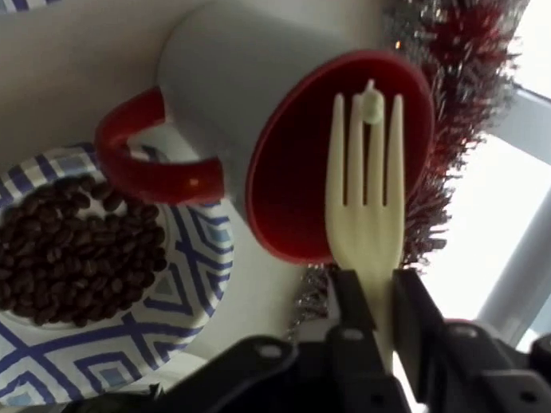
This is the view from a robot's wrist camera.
- Would you say the white fork at x=367, y=240 sits under 310 millimetres away from the camera?
- Yes.
- Depth reading at the mug at x=237, y=68? Roughly is fine. Write numbers in words.
- Two hundred twenty-two millimetres.
- Is the point at x=57, y=104 in front of the point at x=425, y=332, as seen from the camera?
- No.
- Compare the point at x=111, y=60 with the point at x=517, y=336: which one is closer to the camera?
- The point at x=111, y=60.
- Is distance camera to the point at x=181, y=258 smaller than 200 millimetres?
- No.
